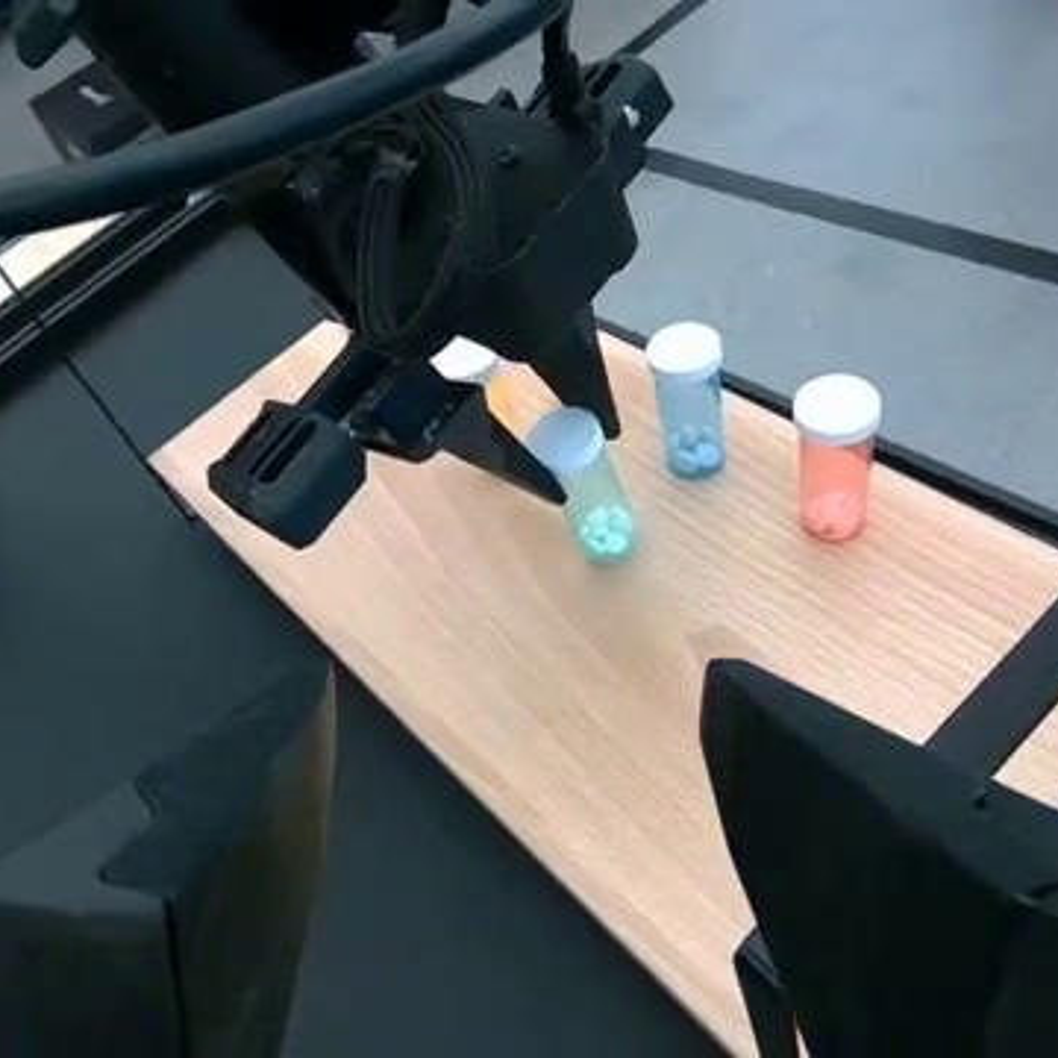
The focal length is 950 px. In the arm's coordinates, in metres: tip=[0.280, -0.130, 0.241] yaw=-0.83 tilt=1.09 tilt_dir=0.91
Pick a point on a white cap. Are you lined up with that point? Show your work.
White cap: pixel (836, 401)
Where the gripper would land if lowered vertically: below the picture
Gap right in the picture ≈ 0.082 m
Gap up in the picture ≈ 0.177 m
Picture right, in the arm's axes = (cos(yaw), sin(yaw)) = (cos(-0.83), sin(-0.83)) = (0.675, -0.738)
Picture up, in the arm's axes = (-sin(yaw), cos(yaw)) = (0.738, 0.675)
Move = gap right × picture right + gap up × picture up = 0.082 × (0.675, -0.738) + 0.177 × (0.738, 0.675) = (0.186, 0.059) m
New position = tip + move = (0.280, -0.130) + (0.186, 0.059) = (0.466, -0.071) m
Length of the move = √(0.186² + 0.059²) = 0.195 m
Lined up (within 0.02 m)? 0.195 ≥ 0.02, so no
